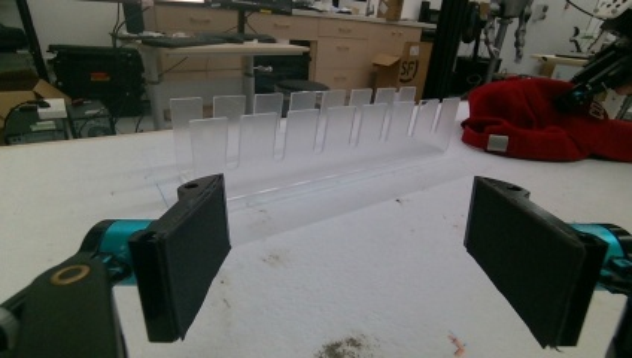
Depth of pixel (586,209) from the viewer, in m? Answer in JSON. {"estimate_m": 0.298}
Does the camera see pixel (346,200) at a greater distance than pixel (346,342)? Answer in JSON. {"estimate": true}
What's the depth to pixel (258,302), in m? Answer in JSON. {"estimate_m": 0.167}
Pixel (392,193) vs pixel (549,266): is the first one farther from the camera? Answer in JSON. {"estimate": true}
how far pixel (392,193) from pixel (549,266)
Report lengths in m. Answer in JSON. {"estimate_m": 0.244}
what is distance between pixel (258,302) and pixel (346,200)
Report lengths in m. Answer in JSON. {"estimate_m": 0.139}
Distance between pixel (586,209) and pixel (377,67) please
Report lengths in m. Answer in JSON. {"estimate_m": 2.900}
